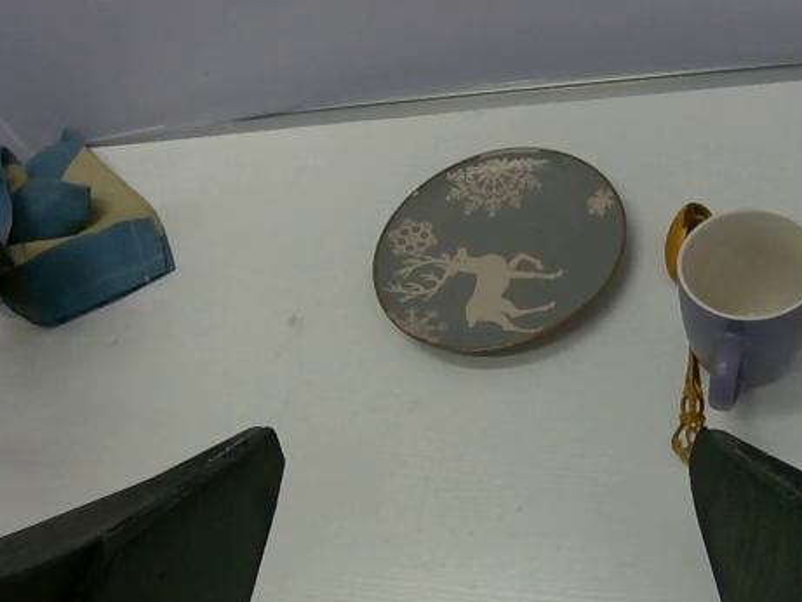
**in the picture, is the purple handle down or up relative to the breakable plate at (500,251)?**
down

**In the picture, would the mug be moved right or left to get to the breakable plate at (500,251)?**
left

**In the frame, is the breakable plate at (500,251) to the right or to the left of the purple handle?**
left

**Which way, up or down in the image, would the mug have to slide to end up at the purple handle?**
down

